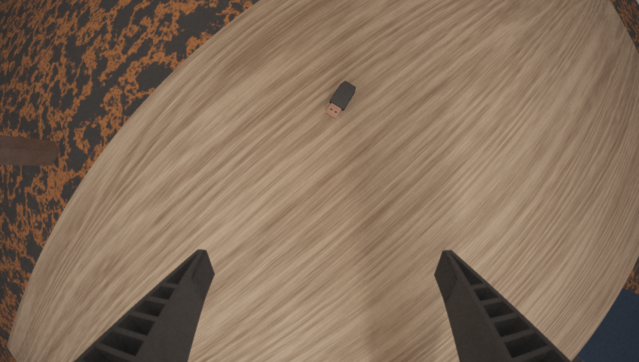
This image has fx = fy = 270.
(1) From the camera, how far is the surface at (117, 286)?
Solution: 27.5 cm
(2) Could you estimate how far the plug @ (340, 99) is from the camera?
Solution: 26.6 cm
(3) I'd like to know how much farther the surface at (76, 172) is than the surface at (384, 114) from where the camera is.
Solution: 77.9 cm
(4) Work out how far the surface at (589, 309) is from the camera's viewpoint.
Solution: 29.9 cm
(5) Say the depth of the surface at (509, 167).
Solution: 28.4 cm
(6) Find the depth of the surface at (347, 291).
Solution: 28.2 cm
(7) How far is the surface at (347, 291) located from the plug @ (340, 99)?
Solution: 20.4 cm
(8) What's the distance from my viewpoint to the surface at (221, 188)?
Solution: 27.5 cm
